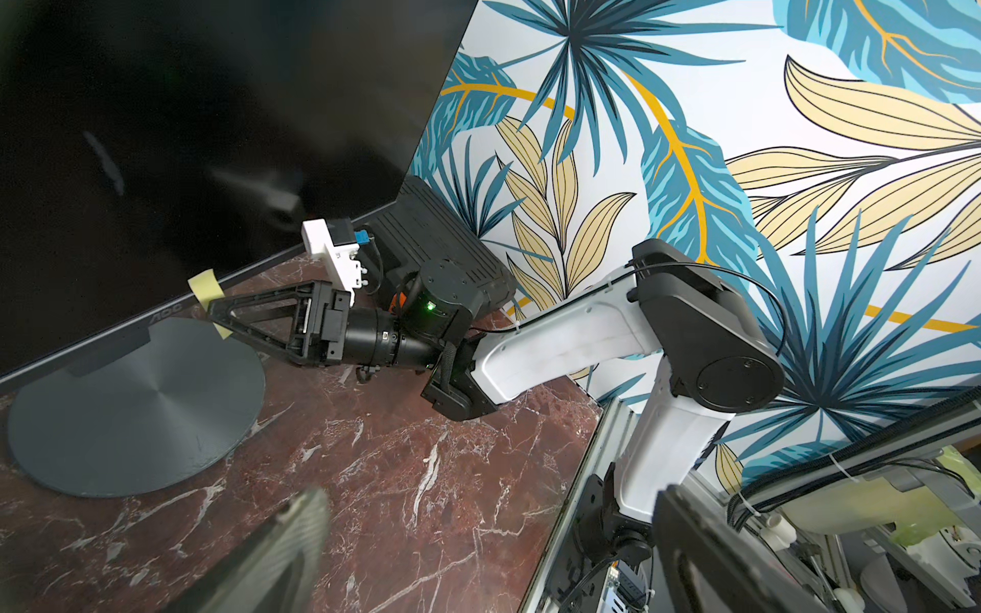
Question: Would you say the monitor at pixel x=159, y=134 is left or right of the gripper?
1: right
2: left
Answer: 2: left

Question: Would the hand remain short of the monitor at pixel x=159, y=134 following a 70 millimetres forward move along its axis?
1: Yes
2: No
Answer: 1: Yes

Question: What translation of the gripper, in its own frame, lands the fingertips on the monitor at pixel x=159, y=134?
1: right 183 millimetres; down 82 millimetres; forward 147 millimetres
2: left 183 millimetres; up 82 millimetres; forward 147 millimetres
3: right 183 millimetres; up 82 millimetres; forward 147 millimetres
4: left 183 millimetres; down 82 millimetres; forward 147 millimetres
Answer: 2: left 183 millimetres; up 82 millimetres; forward 147 millimetres

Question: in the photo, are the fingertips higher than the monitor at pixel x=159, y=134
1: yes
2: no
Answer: 2: no

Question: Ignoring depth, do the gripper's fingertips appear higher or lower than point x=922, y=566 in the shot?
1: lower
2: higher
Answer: 2: higher

